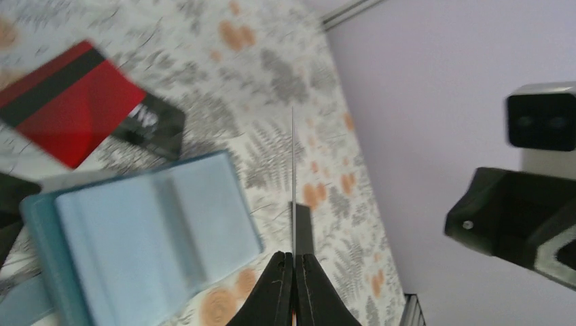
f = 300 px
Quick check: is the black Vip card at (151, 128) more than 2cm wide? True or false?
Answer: True.
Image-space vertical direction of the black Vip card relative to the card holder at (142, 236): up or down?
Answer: Up.
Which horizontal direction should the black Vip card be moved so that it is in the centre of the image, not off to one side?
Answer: Right.
